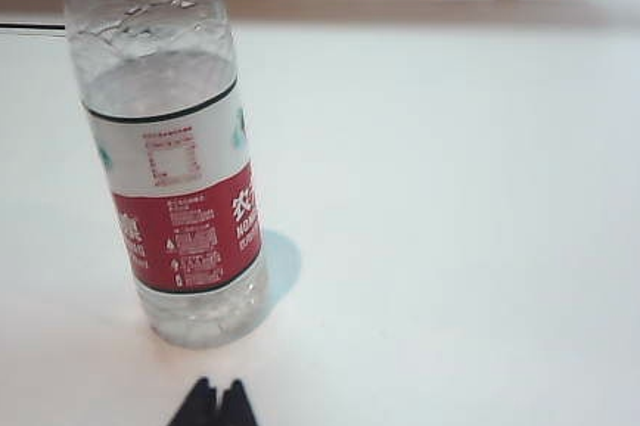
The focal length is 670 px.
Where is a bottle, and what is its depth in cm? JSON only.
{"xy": [145, 9], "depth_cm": 24.2}
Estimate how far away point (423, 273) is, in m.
0.351
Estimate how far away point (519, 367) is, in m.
0.295
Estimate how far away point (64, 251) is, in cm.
39.4
